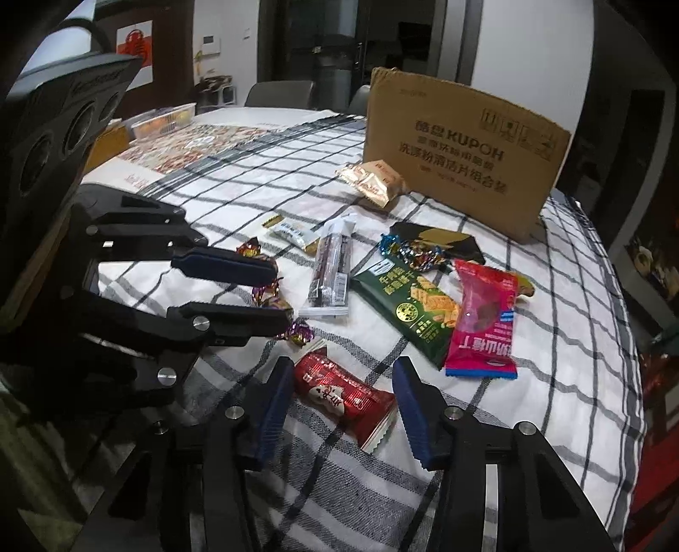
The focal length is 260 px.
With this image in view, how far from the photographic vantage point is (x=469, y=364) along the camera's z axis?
146 millimetres

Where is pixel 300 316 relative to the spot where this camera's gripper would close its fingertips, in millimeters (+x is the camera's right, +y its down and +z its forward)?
(-30, -21, 41)

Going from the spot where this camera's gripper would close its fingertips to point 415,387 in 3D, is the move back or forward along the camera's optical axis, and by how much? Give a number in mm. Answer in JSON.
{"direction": "back", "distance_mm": 35}

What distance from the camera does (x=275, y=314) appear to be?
0.400 feet

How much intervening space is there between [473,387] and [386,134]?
0.284 m

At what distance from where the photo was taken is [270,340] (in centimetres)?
15.5

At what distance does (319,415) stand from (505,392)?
0.118 meters

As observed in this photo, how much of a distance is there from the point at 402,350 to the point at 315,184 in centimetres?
23.5

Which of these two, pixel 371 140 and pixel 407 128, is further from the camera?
pixel 371 140

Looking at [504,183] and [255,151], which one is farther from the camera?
[255,151]

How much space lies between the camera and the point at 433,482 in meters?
0.104

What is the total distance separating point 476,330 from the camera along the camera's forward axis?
0.148 m

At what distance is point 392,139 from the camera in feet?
0.899

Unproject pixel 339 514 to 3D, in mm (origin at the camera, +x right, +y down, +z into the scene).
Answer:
(-2, 105, 91)

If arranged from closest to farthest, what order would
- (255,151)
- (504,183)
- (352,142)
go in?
(504,183) → (255,151) → (352,142)

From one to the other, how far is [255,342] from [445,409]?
11.7 centimetres

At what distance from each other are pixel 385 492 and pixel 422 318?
10.8 cm

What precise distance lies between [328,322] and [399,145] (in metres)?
0.236

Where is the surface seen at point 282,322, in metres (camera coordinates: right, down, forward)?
(-0.030, 0.015, 0.127)

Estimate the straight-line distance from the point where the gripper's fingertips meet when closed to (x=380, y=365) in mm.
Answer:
31

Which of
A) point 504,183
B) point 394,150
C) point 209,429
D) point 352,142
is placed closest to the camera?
point 209,429

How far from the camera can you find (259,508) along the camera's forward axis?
0.090 meters

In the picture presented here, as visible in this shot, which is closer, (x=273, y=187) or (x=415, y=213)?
(x=415, y=213)

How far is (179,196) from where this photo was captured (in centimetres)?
28.3

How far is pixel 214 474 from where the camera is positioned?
4.9cm

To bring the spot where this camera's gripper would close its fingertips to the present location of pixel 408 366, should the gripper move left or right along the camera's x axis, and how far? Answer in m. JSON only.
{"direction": "right", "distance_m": 0.027}

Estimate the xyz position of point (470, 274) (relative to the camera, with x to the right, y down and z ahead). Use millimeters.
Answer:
(88, -12, 167)
